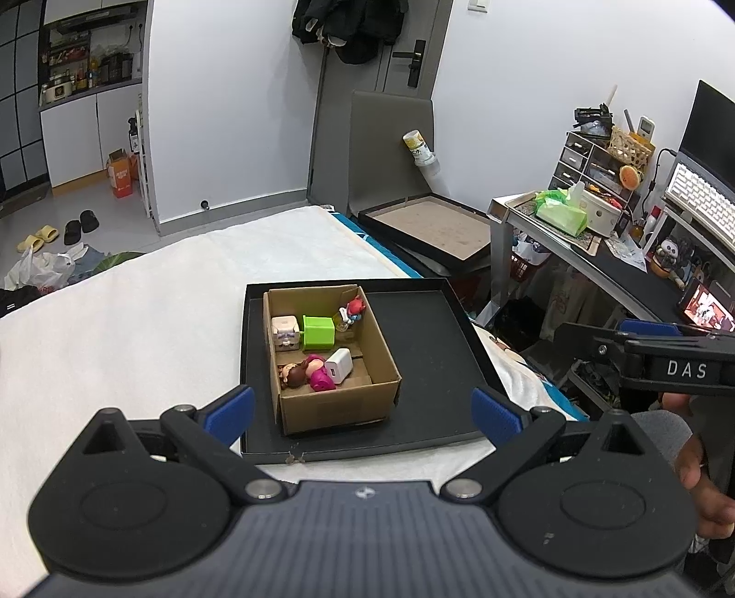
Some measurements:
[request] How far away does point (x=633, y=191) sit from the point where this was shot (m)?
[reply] 0.605 m
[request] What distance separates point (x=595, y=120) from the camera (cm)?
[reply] 64.7 cm
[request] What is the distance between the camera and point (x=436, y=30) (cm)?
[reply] 97.4 cm
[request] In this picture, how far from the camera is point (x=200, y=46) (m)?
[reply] 1.084 m
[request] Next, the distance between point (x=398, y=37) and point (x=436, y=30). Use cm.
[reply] 20.5 cm
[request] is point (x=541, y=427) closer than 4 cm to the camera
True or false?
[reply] false
